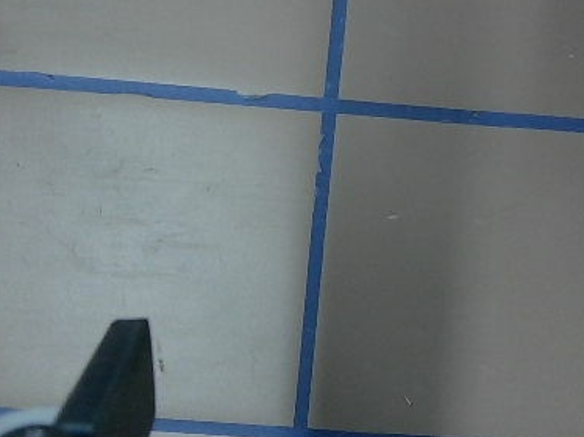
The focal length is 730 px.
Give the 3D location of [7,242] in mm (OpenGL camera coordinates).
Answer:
(-194, -16, -509)

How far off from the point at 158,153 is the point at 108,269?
0.289ft

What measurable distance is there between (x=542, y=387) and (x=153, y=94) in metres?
0.343

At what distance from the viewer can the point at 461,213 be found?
1.650 ft

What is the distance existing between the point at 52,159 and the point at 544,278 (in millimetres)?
349

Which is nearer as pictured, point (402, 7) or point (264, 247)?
point (402, 7)

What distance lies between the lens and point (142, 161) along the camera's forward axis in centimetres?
49.7

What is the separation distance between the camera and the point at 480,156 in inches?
19.48

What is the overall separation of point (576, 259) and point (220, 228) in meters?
0.249

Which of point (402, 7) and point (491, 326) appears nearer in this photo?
point (402, 7)

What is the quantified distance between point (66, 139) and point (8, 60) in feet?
0.210

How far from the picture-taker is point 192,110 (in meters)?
0.490

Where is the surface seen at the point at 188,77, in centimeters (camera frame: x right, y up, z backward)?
(-6.9, 9.4, -48.5)

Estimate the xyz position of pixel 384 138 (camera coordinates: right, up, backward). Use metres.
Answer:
(0.063, 0.055, -0.492)

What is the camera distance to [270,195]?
501 mm

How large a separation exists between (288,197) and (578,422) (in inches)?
10.50

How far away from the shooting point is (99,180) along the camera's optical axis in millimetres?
500

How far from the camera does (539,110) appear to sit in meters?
0.488

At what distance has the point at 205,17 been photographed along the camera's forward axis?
1.565 ft

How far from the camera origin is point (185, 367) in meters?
0.527
